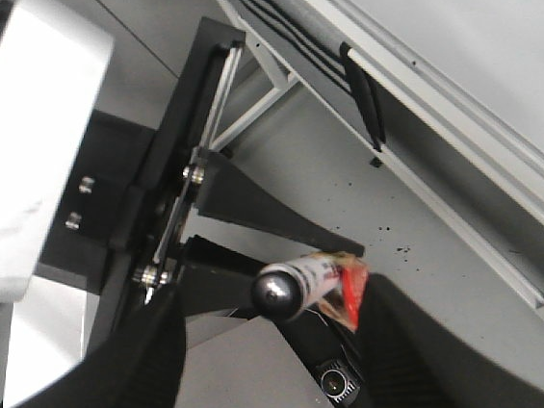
**Report the depth value at the surface at (175, 263). (in mm)**
~172 millimeters.

**Report the depth value at the surface at (334, 102). (in mm)**
~713 millimeters.

**Report the depth value at the surface at (32, 274). (in mm)**
~105 millimeters.

**Report the depth value at the surface at (201, 78). (in mm)**
~179 millimeters.

**Report the depth value at the surface at (398, 341). (in mm)**
~89 millimeters.

**Report the depth value at the surface at (304, 25). (in mm)**
~520 millimeters.

**From where this photo was taken, how far away is the surface at (503, 106), in mm?**
~279 millimeters.

**What distance is there between the surface at (503, 106) and the surface at (175, 263), in mm?**
~217 millimeters.

